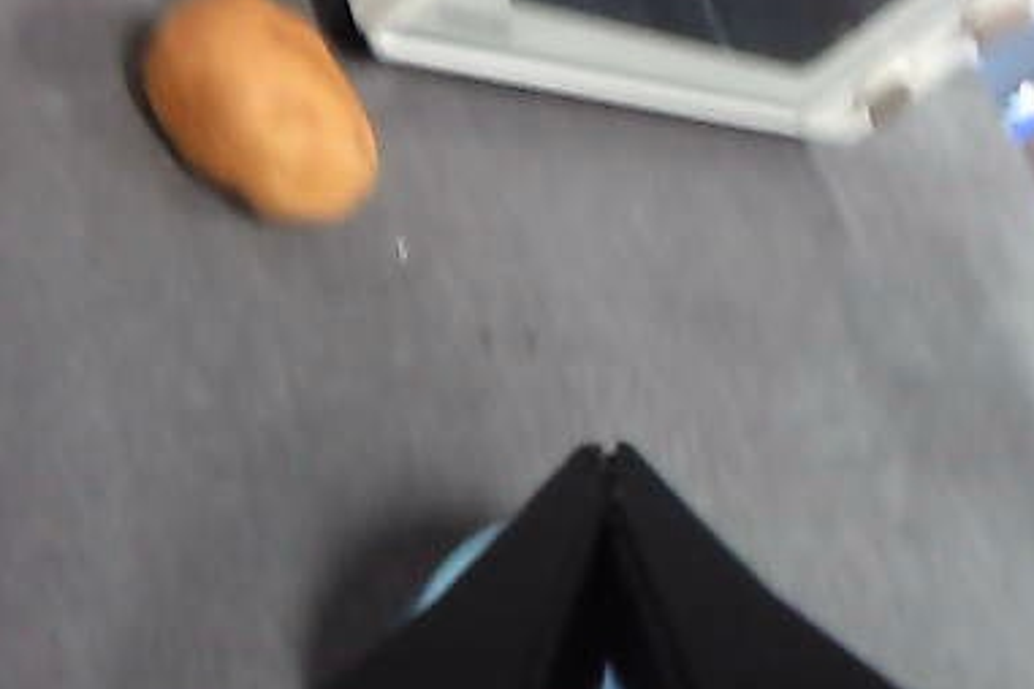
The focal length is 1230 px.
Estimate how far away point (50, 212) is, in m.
0.400
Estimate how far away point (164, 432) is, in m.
0.387
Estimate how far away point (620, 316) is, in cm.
56.6
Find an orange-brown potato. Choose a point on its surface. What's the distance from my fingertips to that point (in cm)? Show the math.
Where the fingertips would meet: at (613, 533), depth ≈ 12.3 cm
Orange-brown potato: at (253, 101), depth ≈ 42.4 cm
Forward = object depth - fingertip depth = 42.4 - 12.3 = 30.1 cm
Right of the fingertips ≈ -12.1 cm
Down from the fingertips ≈ -7.6 cm
Distance = sqrt(forward^2 + right^2 + down^2) = sqrt(30.1^2 + (-12.1)^2 + (-7.6)^2) = 33.3 cm
